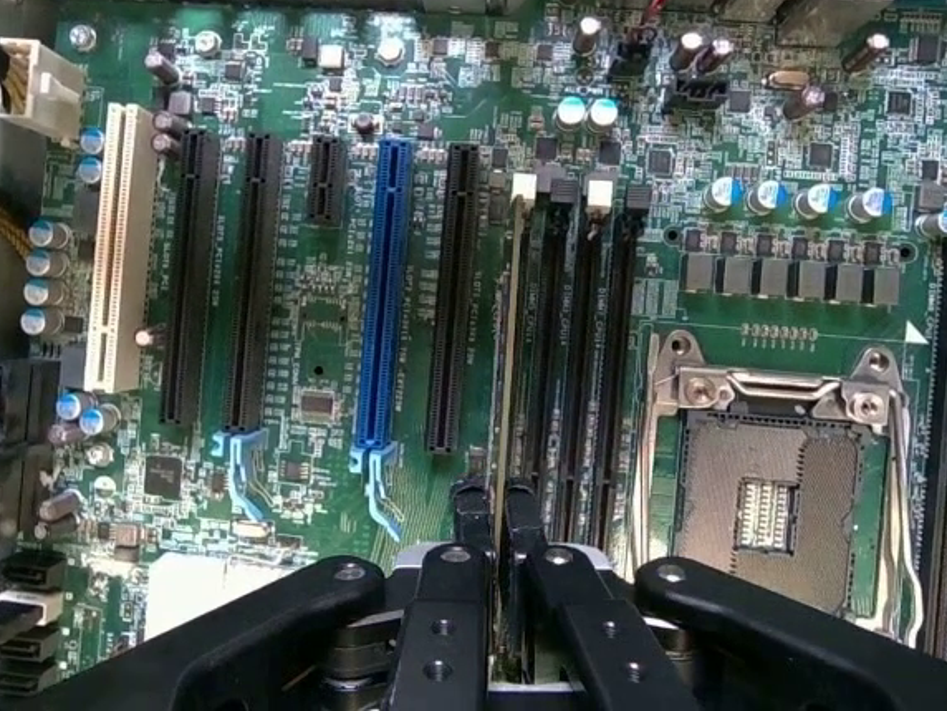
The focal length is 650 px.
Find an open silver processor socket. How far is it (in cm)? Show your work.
Position in the image: (772, 496)
Endpoints: (634, 473), (909, 495)
Apparent size = √((909 - 634)² + (495 - 473)²) = 276 px
Physical size ≈ 7.6 cm
Depth = focal length × physical size / apparent size = 650 × 7.6 / 276 = 17.9 cm
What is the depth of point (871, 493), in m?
0.187
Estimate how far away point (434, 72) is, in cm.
19.9
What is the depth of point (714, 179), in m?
0.190
